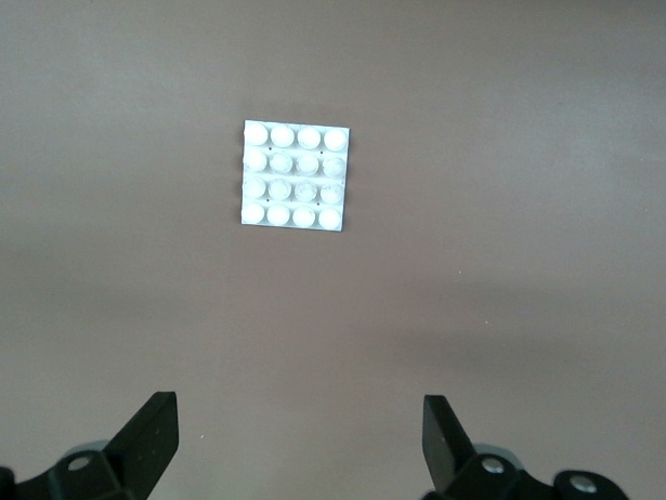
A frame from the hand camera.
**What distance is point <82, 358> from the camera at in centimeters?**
about 56.4 cm

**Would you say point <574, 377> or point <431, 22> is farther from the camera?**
point <574, 377>

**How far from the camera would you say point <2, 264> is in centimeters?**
about 54.1 cm

